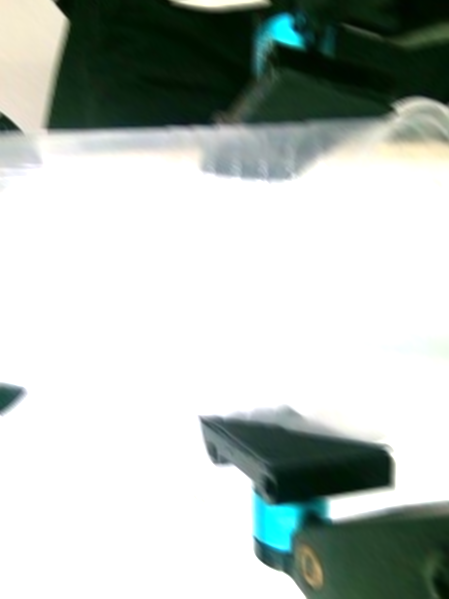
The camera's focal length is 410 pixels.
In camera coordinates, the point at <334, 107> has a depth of 3.3 inches.
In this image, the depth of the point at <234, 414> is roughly 3.7 inches.
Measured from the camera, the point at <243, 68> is 14.5 inches away.
